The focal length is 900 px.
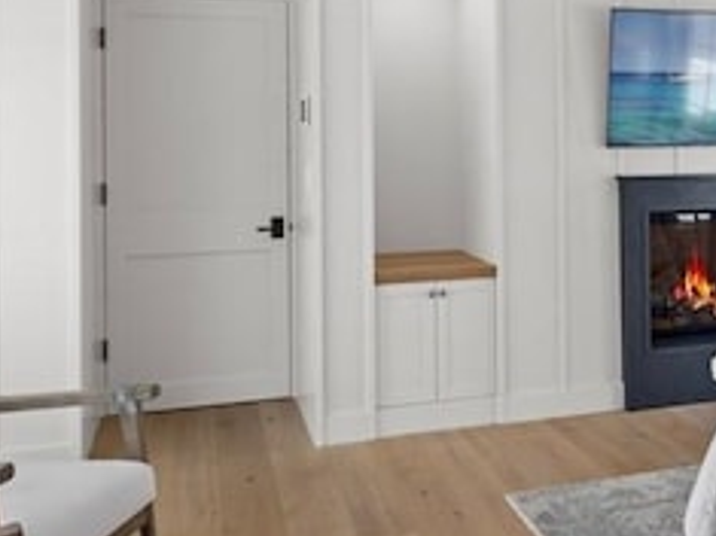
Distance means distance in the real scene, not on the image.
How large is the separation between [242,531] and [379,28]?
249 centimetres

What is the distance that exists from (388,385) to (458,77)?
1.60 metres

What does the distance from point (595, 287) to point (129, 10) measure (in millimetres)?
2594

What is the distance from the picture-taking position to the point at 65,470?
2791 millimetres

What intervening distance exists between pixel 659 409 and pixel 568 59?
1718mm

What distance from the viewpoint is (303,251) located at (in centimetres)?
446

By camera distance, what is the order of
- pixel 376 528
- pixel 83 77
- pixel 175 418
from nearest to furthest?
1. pixel 376 528
2. pixel 83 77
3. pixel 175 418

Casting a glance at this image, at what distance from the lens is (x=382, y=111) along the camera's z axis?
4575 mm

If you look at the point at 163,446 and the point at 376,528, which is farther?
the point at 163,446

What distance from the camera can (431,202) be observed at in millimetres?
4655

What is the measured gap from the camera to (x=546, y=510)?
10.6 feet

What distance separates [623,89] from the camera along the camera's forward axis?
3.99m

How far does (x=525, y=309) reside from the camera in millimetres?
4158

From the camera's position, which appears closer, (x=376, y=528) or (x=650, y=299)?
(x=376, y=528)

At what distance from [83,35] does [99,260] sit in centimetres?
111

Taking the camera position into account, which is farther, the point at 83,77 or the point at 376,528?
the point at 83,77

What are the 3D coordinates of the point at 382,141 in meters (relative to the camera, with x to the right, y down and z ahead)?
(0.14, -0.66, 4.59)

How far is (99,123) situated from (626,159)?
2494mm

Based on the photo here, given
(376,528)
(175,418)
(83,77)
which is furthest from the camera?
(175,418)

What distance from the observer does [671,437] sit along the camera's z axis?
12.8 ft

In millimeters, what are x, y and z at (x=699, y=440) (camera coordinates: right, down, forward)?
(1481, 734, 3838)

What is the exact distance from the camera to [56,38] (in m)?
3.68

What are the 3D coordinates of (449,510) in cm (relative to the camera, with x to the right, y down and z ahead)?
(35, 84, 333)
